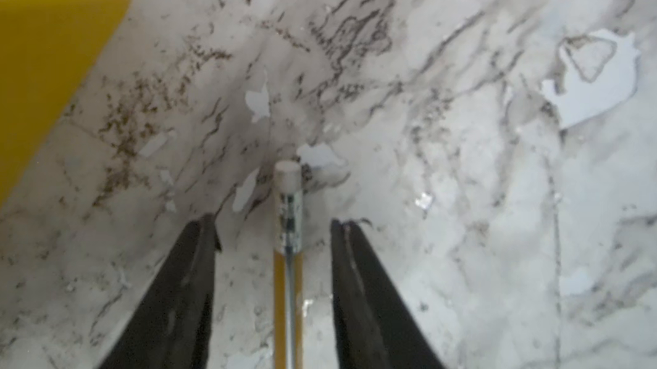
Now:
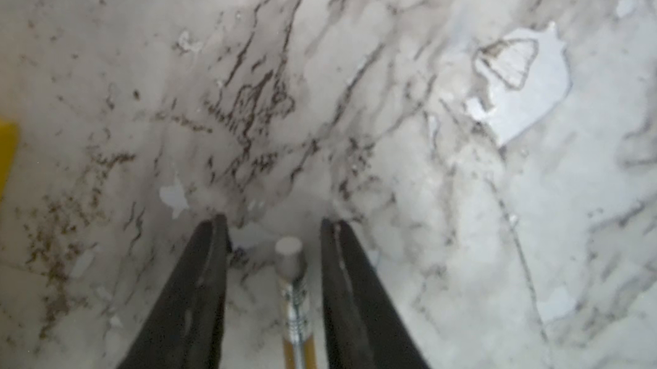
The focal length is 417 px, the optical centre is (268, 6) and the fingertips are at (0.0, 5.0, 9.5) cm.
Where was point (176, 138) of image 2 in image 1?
[274, 49]
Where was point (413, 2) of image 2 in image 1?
out of view
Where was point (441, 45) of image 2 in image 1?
[533, 25]
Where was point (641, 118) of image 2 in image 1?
out of view
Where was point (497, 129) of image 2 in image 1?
[563, 113]
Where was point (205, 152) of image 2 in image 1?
[298, 68]
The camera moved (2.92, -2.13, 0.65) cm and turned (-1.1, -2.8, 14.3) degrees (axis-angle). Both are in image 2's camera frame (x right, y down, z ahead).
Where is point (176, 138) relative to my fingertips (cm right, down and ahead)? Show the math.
In image 1: (274, 49)
Lens distortion: small
With the camera's turn undone = (274, 49) rotated by (1.1, 2.8, -14.3) degrees = (304, 36)
Disparity in x = 304 - 176 = 128 px
Pixels from centre = 304 - 268 = 36 px
Depth = (focal length * move right - pixels from centre * move ahead) / disparity = (417 * 2.92 - 36 * 0.65) / 128 = (1217.64 - 23.4) / 128 = 1194.24 / 128 = 9.3 cm
Right of the camera ~ -2.1 cm
Down from the camera ~ 2.8 cm
Offset = (right, down, depth) - fingertips = (-2.1, 2.8, 9.3) - (0.0, 5.0, 9.5) = (-2.1, -2.2, -0.2) cm
Between the fingers? no
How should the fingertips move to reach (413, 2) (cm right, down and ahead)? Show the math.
In image 1: out of view, so can't triangulate
Depth ~ 8.7 cm
Right of the camera = (x - centre x) * depth / focal length = (413 - 268) * 8.7 / 417 = 3.0 cm
Down from the camera = (y - centre y) * depth / focal length = (2 - 6) * 8.7 / 417 = -0.1 cm
Offset = (right, down, depth) - fingertips = (3.0, -0.1, 8.7) - (0.0, 5.0, 9.5) = (3.0, -5.1, -0.8) cm
Between the fingers? no
